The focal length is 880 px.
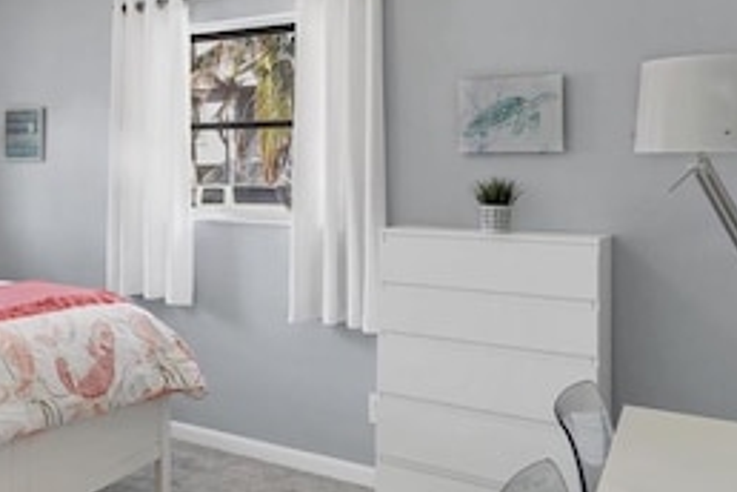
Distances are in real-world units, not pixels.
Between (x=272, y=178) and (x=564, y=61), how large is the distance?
4.46 feet

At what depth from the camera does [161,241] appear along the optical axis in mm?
4092

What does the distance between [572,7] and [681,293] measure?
106cm

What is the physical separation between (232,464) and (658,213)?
1998mm

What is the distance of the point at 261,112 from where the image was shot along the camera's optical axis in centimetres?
406

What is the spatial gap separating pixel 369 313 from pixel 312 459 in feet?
2.40

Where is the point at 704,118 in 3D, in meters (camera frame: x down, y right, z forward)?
(-0.33, 0.81, 2.46)

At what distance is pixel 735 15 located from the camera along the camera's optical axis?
319 cm

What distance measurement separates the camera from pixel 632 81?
3.31 m

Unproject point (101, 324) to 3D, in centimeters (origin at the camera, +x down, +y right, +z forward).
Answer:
(28, -95, 302)

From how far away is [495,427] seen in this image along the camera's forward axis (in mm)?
3163

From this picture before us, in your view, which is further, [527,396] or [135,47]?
[135,47]

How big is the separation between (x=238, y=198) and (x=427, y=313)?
128cm

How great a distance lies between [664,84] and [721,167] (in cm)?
85

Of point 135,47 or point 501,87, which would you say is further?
point 135,47

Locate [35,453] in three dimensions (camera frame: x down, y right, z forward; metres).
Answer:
(0.67, -1.07, 2.72)

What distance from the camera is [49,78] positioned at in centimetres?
441

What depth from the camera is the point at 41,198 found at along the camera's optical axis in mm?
4496

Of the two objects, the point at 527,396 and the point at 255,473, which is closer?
the point at 527,396

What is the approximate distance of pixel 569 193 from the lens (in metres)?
3.44

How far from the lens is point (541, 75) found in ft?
11.2
